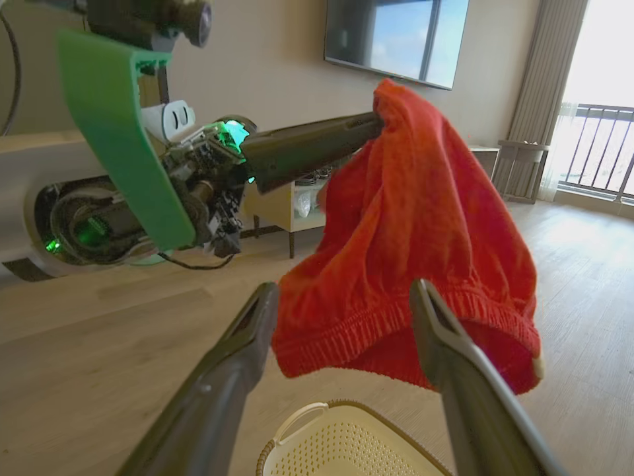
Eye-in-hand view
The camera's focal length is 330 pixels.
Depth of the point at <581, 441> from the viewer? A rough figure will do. 0.7 m
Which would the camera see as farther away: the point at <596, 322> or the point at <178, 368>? the point at <596, 322>
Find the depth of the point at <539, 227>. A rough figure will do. 2.2 m
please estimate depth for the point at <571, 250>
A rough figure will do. 1.8 m
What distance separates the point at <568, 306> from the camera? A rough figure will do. 1.2 m
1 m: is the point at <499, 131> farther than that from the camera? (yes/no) yes
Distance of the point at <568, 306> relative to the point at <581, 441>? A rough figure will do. 0.7 m
